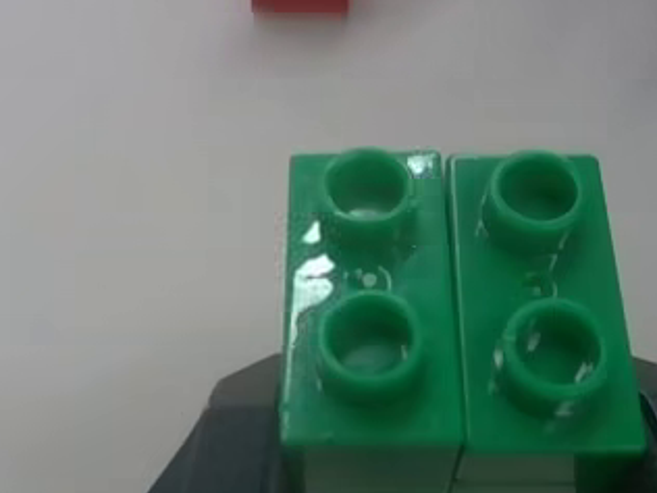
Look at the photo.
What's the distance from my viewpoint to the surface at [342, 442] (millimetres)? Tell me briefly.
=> The distance from the camera to the surface at [342, 442] is 72 millimetres.
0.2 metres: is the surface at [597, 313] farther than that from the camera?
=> Nope.
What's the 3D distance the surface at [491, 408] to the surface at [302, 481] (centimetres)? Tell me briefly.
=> Straight-line distance, the surface at [491, 408] to the surface at [302, 481]: 2.0 centimetres.
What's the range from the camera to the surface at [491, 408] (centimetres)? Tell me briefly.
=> Looking through the camera, the surface at [491, 408] is about 7.3 centimetres away.
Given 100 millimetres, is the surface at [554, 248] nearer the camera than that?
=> Yep.
